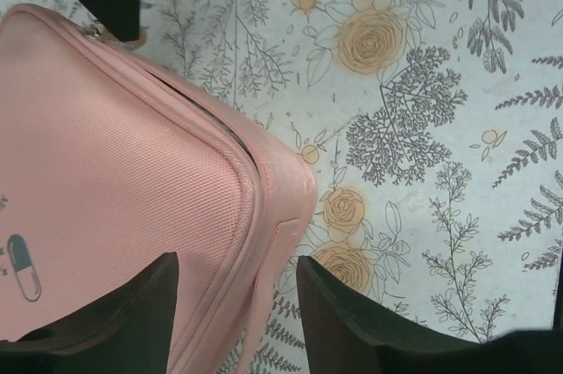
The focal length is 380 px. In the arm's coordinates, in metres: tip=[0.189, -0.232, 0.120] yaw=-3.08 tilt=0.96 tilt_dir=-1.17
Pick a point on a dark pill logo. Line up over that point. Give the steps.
Dark pill logo: at (24, 270)
Where the gripper would land: (261, 255)
Offset right in the picture ≈ -0.137 m
Offset up in the picture ≈ -0.015 m
Picture right, in the arm's axes = (cos(yaw), sin(yaw)) = (cos(-3.08), sin(-3.08)) = (-0.998, -0.062)
Picture up, in the arm's axes = (-sin(yaw), cos(yaw)) = (0.062, -0.998)
Move = offset right × picture right + offset up × picture up = -0.137 × (-0.998, -0.062) + (-0.015) × (0.062, -0.998) = (0.136, 0.023) m
Goal = tip + move = (0.189, -0.232) + (0.136, 0.023) = (0.325, -0.209) m
Length of the move = √(0.136² + 0.023²) = 0.138 m
Lined up before the move (within 0.02 m)? 0.138 ≥ 0.02, so no
